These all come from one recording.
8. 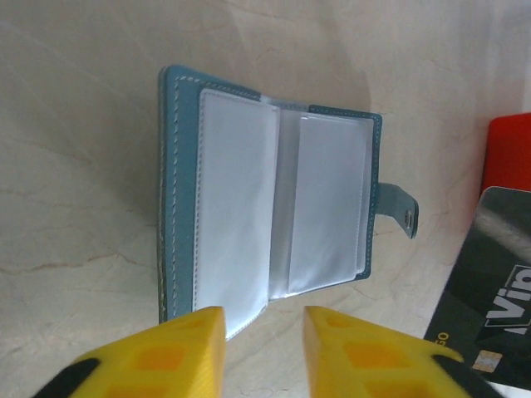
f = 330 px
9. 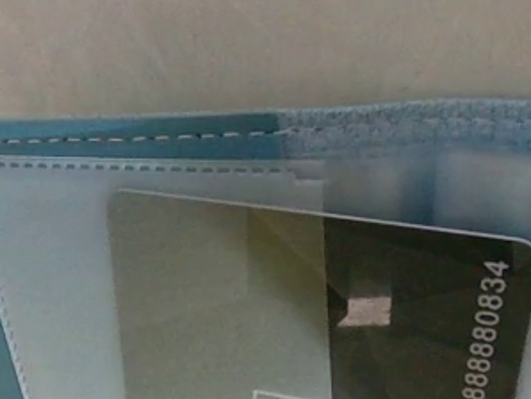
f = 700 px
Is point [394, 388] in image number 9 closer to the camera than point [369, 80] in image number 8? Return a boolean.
true
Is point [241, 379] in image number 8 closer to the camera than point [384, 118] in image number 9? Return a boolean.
false
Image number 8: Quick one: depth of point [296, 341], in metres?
0.194 metres
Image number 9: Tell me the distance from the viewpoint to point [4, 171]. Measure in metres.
0.093 metres
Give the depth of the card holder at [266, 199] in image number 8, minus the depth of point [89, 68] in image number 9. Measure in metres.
0.035 metres
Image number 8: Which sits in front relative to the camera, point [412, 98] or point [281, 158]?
point [281, 158]
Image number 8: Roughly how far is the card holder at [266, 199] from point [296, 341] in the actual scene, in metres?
0.099 metres
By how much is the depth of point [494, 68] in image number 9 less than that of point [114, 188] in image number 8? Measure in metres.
0.039 metres
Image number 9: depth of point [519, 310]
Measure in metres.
0.081 metres
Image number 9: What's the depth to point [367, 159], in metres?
0.081 metres
